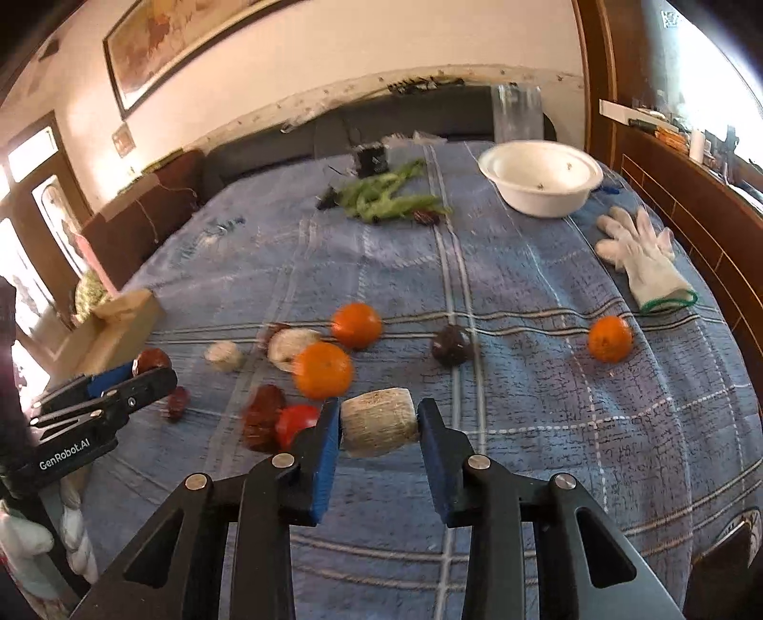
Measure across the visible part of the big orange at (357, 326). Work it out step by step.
Actual size ≈ 3.2 cm
Endpoints: (339, 308), (373, 342)
Apparent size = √((373 - 339)² + (342 - 308)²) = 48 px
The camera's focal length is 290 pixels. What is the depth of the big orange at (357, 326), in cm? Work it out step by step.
Distance from the camera = focal length × actual size / apparent size = 290 × 3.2 / 48 = 19.3 cm
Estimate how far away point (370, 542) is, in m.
0.115
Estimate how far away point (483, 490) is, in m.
0.064
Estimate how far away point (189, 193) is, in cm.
134.5
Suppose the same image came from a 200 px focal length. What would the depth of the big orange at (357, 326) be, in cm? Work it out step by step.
Distance from the camera = focal length × actual size / apparent size = 200 × 3.2 / 48 = 13.3 cm
